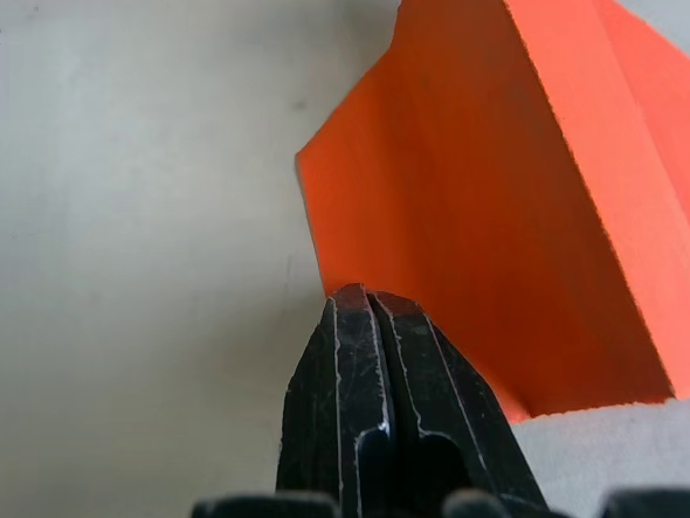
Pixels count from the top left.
[request] Range to the surface at [180, 302], in millimetres? No need to be exact. Leave out the unit.
[reply] 109
[request] Measure the surface at [180, 302] to the surface at [109, 199], straight line. Give it in millimetres. No need to be exact. Leave out the unit.
[reply] 36
[request] Relative to the camera, is the surface at [370, 261] nearer than the surface at [25, 4]?
[reply] yes
